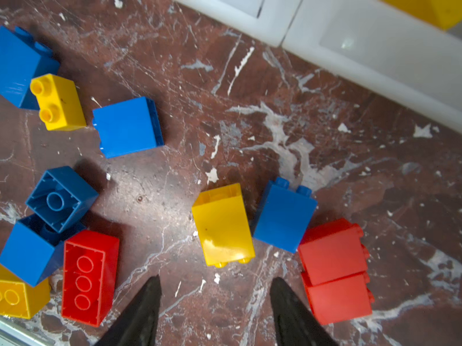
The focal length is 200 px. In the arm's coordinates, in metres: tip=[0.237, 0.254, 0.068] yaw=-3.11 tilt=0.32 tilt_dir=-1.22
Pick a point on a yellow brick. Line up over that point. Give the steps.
Yellow brick: at (219, 208)
Where the gripper would land: (220, 251)
Error right in the image: about -0.001 m
Error up in the image: about 0.027 m
Image right, in the arm's axes = (cos(yaw), sin(yaw)) = (cos(-3.11), sin(-3.11)) = (-1.000, -0.032)
Image up, in the arm's axes = (-sin(yaw), cos(yaw)) = (0.032, -1.000)
Move = error right * image right + error up * image up = -0.001 * (-1.000, -0.032) + 0.027 * (0.032, -1.000) = (0.002, -0.027) m
New position = tip + move = (0.237, 0.254) + (0.002, -0.027) = (0.239, 0.227) m
Distance to move = sqrt(0.002^2 + (-0.027)^2) = 0.027 m
Lined up before moving (within 0.02 m)? 0.027 >= 0.02, so no
